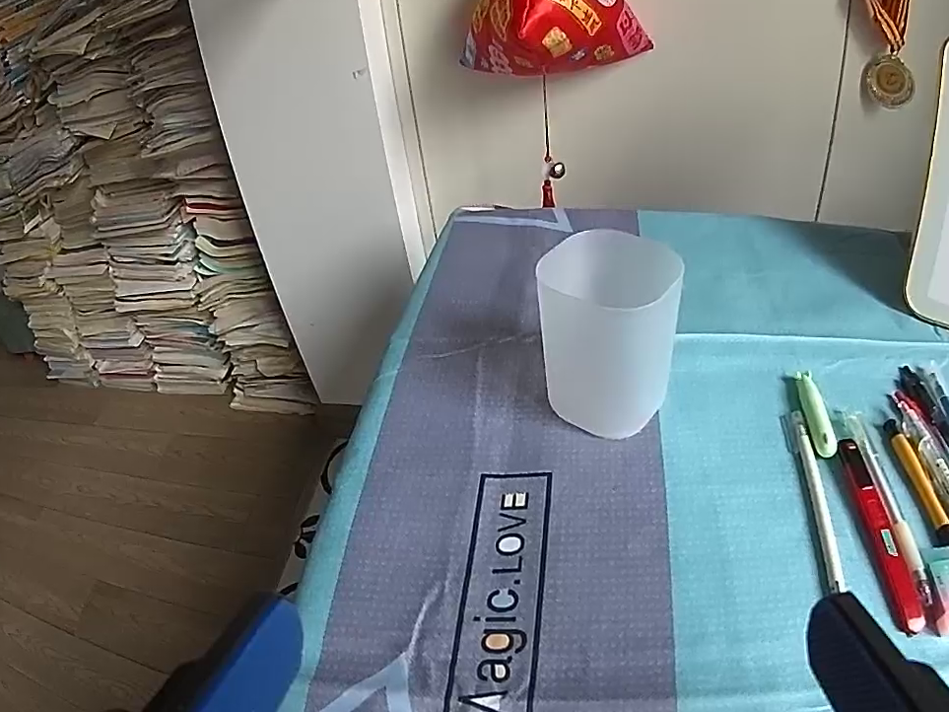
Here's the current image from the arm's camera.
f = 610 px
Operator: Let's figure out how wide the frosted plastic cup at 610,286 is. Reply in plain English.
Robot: Just about 7.1cm.
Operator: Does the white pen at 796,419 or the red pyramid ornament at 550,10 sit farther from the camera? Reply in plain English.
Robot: The red pyramid ornament, by depth.
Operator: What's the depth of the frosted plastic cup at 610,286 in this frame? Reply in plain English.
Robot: It's about 33.6cm away.
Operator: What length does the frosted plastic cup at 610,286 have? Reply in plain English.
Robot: I'd put the frosted plastic cup at 610,286 at 11.5cm.
